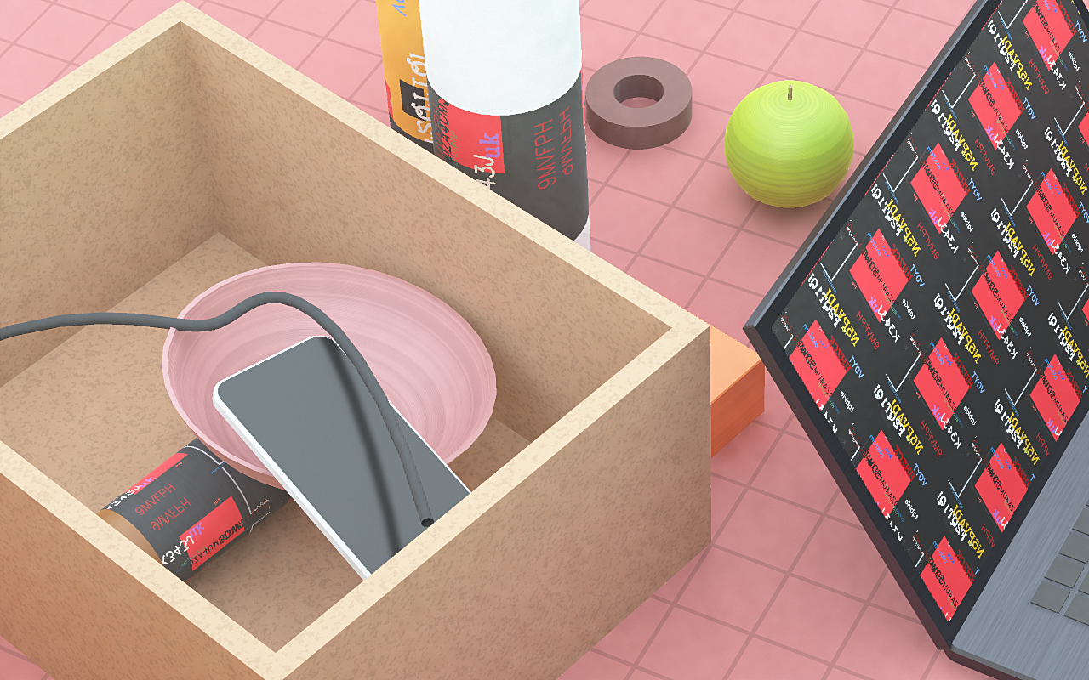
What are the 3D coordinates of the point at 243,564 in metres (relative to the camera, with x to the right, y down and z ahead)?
(-0.164, 0.123, 1.545)

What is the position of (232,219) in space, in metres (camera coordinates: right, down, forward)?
(-0.188, -0.073, 1.706)

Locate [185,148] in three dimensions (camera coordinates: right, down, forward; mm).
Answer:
(-211, -113, 1668)

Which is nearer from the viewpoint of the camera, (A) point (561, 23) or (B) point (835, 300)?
(B) point (835, 300)

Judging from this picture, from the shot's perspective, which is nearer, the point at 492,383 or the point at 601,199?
the point at 492,383

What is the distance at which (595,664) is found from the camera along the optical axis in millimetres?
1491

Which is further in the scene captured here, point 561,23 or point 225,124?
point 225,124

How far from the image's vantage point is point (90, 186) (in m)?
1.620

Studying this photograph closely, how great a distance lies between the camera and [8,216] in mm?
1581

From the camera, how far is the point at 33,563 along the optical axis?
1418 mm

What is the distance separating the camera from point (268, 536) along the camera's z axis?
1.558 m

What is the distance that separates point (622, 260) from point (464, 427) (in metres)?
0.227

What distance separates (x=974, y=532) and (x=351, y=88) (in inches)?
21.52

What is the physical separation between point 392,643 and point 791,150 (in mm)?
474

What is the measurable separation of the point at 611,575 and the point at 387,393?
175 millimetres

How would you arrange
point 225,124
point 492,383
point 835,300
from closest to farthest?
point 835,300 < point 492,383 < point 225,124

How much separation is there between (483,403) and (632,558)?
117 mm

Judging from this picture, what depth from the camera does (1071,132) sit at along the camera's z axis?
159.3 cm

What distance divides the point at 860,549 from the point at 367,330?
0.978 feet

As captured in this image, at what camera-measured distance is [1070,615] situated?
1482 mm

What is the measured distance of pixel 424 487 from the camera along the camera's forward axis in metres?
1.442

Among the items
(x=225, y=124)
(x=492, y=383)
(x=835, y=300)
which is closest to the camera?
(x=835, y=300)

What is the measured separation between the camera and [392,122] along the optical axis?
1742 millimetres
